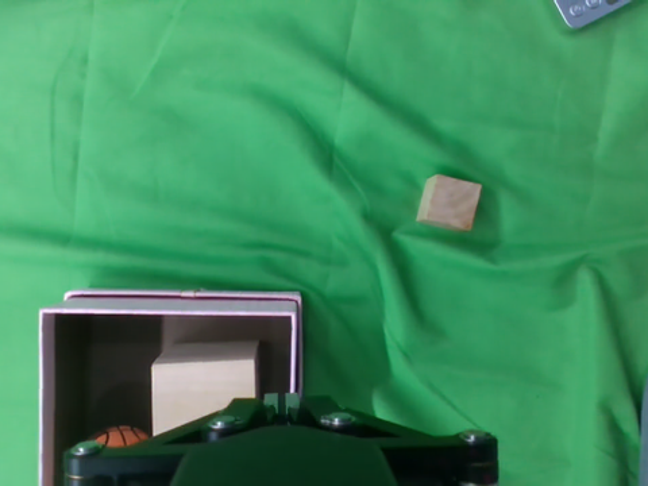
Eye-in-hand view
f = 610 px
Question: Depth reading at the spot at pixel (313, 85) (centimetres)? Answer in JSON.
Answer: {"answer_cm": 42.4}

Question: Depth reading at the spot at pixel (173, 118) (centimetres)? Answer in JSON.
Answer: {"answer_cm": 41.9}

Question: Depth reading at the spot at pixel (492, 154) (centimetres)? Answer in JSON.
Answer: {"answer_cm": 43.1}

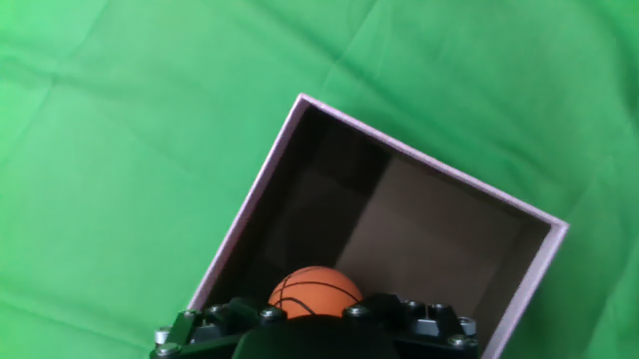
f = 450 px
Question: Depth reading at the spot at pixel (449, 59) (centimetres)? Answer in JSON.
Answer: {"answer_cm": 30.1}

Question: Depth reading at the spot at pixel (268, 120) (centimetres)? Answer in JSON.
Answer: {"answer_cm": 31.5}

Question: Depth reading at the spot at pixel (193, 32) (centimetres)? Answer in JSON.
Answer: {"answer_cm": 32.9}

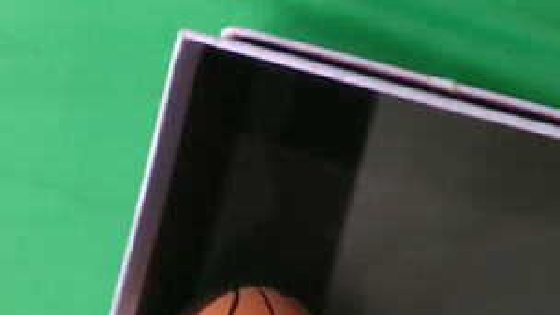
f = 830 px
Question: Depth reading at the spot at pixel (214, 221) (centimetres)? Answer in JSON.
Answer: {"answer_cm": 31.9}

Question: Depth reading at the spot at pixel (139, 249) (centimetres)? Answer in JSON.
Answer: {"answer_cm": 25.5}

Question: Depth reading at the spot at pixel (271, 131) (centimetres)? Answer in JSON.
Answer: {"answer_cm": 31.3}

